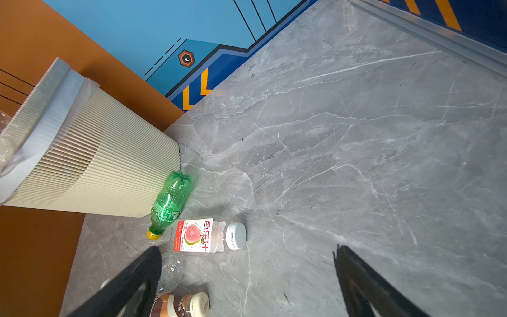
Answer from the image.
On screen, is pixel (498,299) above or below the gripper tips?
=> In the frame, pixel (498,299) is below the gripper tips.
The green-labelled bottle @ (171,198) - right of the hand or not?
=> No.
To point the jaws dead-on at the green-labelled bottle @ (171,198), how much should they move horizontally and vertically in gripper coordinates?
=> The sideways and vertical offset from the gripper's axis to the green-labelled bottle @ (171,198) is 0.166 m to the left and 0.176 m down.
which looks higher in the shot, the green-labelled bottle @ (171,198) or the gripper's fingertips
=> The green-labelled bottle @ (171,198) is higher in the shot.
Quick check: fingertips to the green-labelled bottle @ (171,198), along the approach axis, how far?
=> Counting only the direction the gripper points, the green-labelled bottle @ (171,198) is ahead of the jaw tips by 0.254 m.
